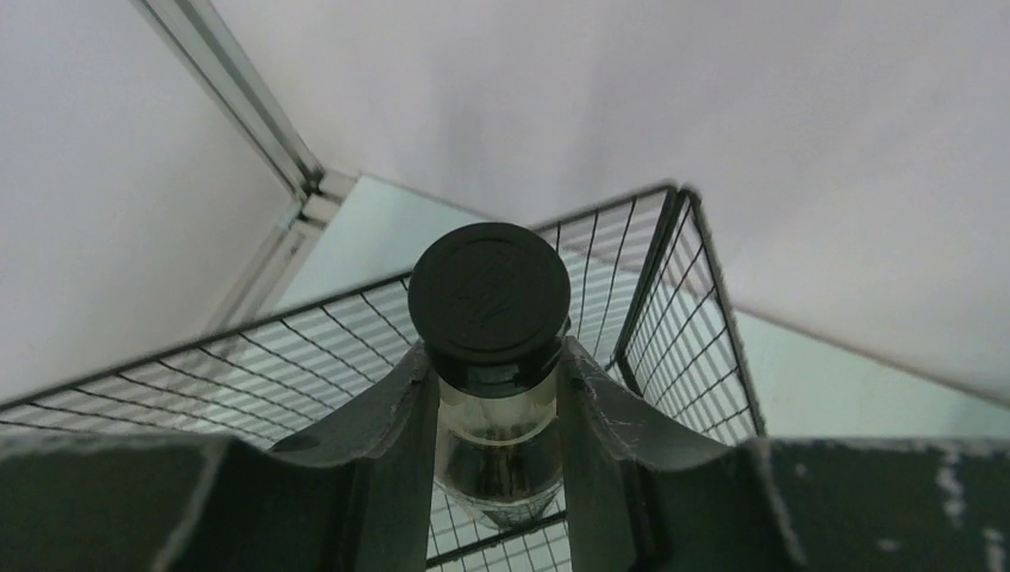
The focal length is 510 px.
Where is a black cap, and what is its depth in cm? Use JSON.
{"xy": [488, 298], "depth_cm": 9.9}
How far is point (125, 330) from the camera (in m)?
0.398
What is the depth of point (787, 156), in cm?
25.0
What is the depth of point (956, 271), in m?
0.266
